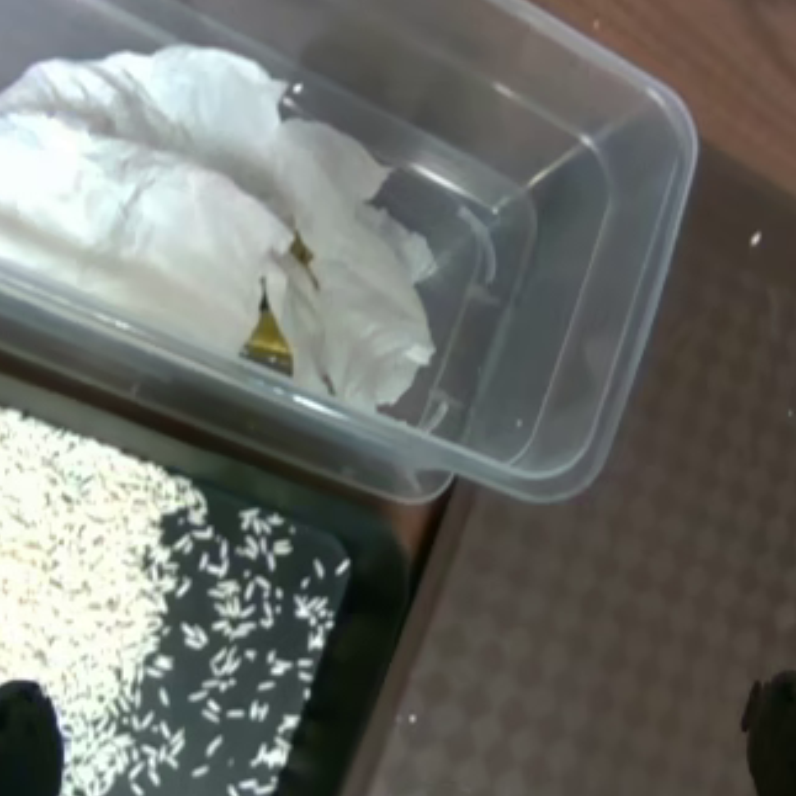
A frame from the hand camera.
Q: can u tell if the small yellow-green wrapper seen at column 274, row 336 is left or right of gripper
A: Left
Q: What's the camera depth reading for the small yellow-green wrapper seen at column 274, row 336? Give it in cm. Roughly is fine.
A: 25 centimetres
Q: To get my fingers lined up with the black tray seen at column 351, row 607, which way and how far do I move sideways? Give it in cm. Roughly is fine.
A: Left: 2 centimetres
Q: If the hand keeps moving straight where it points, how far until the fingertips are level with the black tray seen at column 351, row 607? Give it in cm. Roughly is fine.
A: 17 centimetres
